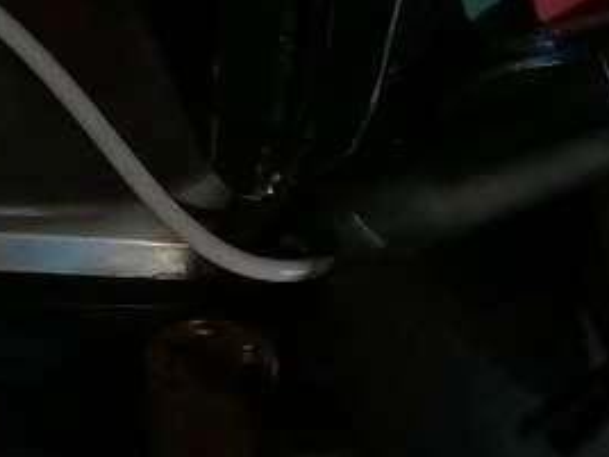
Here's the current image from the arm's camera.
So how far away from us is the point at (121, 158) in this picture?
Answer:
0.395 meters
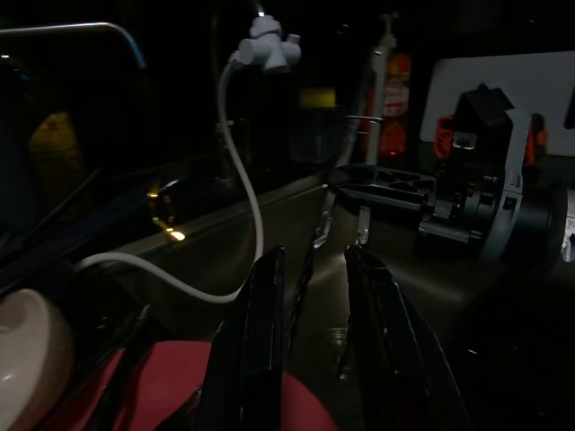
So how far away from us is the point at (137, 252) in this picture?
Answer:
0.473 meters
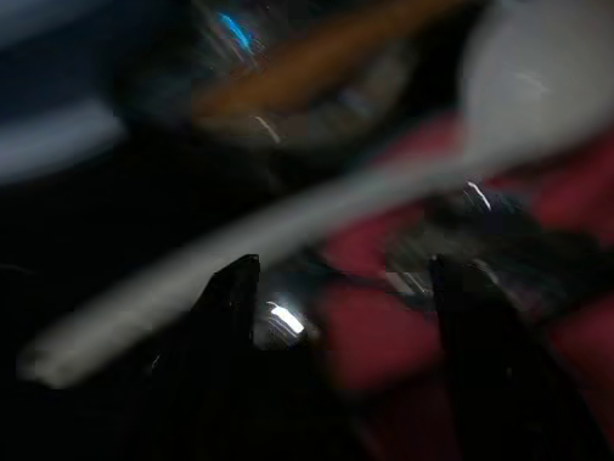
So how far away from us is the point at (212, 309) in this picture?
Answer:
0.088 meters
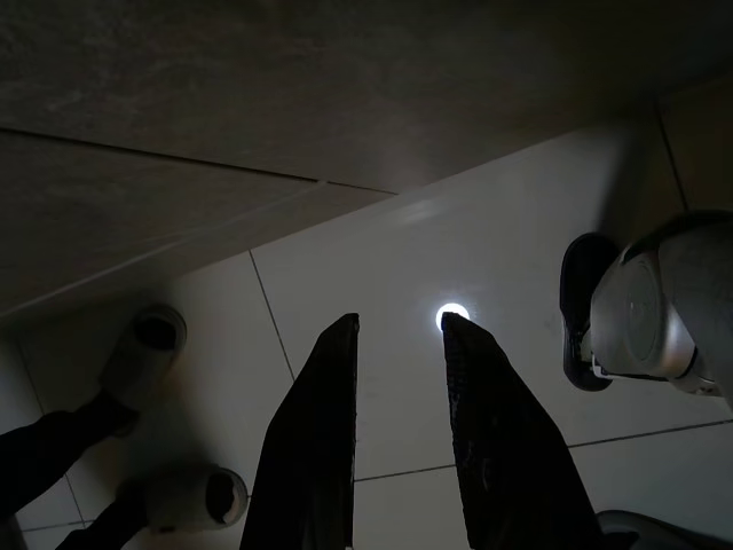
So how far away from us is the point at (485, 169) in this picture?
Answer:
0.587 meters
